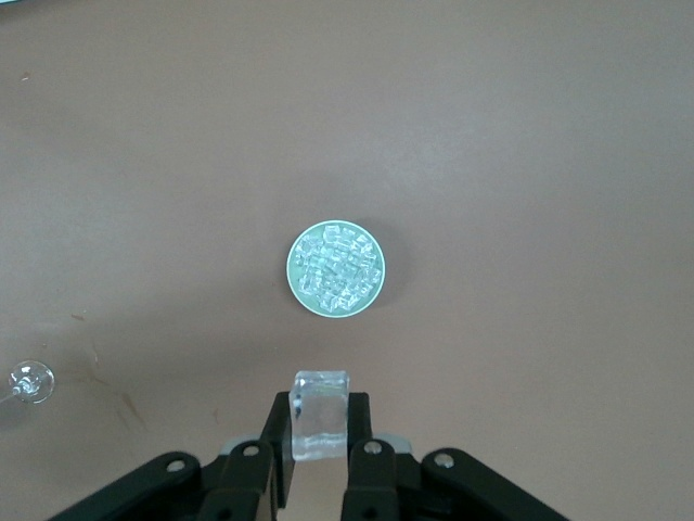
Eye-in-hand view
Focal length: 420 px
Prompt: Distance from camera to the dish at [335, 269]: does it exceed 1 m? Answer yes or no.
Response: No

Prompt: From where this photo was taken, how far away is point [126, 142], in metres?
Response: Somewhere near 0.606 m.

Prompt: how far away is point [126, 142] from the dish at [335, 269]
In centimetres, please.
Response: I'd say 35.7 cm.

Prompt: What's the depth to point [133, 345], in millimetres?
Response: 644 mm from the camera.

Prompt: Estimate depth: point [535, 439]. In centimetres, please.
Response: Somewhere near 65.4 cm.

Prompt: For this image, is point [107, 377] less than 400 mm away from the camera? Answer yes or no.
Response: No

